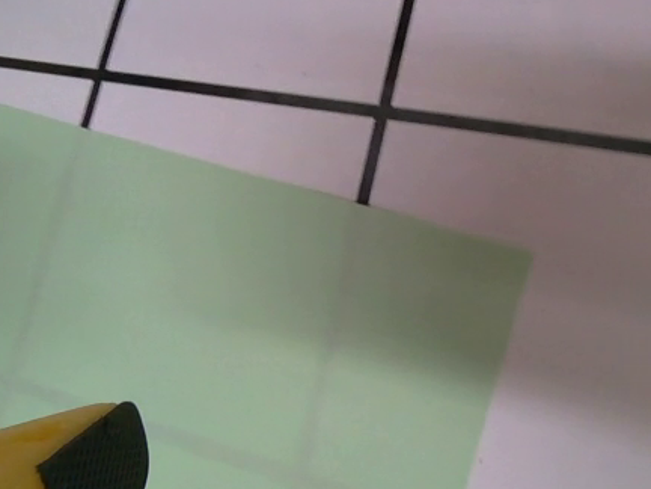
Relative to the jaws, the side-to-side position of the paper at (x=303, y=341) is 0.031 m left.
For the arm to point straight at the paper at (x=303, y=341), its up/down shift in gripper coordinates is 0.030 m down.
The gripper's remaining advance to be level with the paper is 0.060 m.
